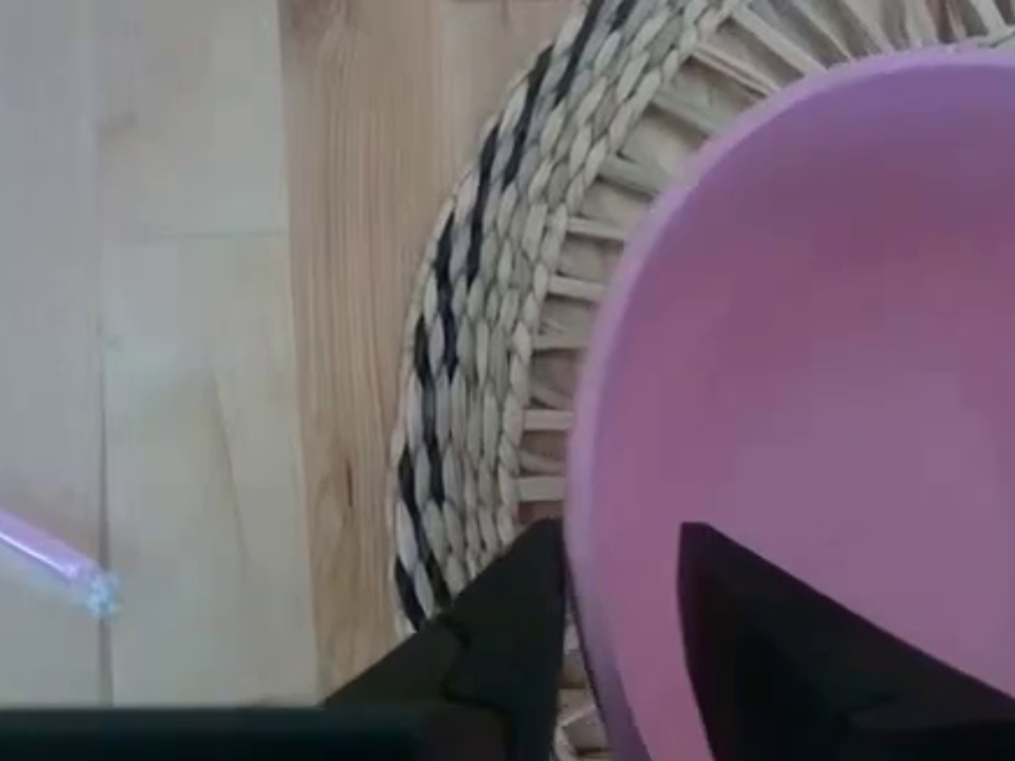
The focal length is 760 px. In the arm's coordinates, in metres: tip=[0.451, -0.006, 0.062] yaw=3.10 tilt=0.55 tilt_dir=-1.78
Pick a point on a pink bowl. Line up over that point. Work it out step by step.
Pink bowl: pixel (939, 380)
Going straight down, the gripper lands at: (607, 553)
Offset right in the image ≈ 0.069 m
Offset up in the image ≈ 0.034 m
Image right, in the arm's axes = (cos(yaw), sin(yaw)) = (cos(3.10), sin(3.10)) = (-0.999, 0.042)
Image up, in the arm's axes = (-sin(yaw), cos(yaw)) = (-0.042, -0.999)
Move = offset right · image right + offset up · image up = 0.069 · (-0.999, 0.042) + 0.034 · (-0.042, -0.999) = (-0.070, -0.031) m
New position = tip + move = (0.451, -0.006) + (-0.070, -0.031) = (0.381, -0.037) m
Length of the move = √((-0.070)² + (-0.031)²) = 0.077 m
Already lined up (within 0.02 m)? 0.077 ≥ 0.02, so no
